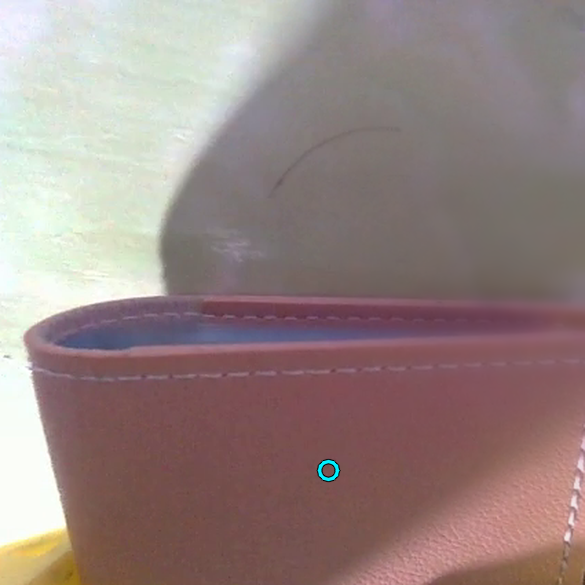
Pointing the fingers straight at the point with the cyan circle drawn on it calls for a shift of 0.7 centimeters to the left and 3.0 centimeters up.
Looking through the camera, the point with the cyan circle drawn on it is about 6.5 centimeters away.
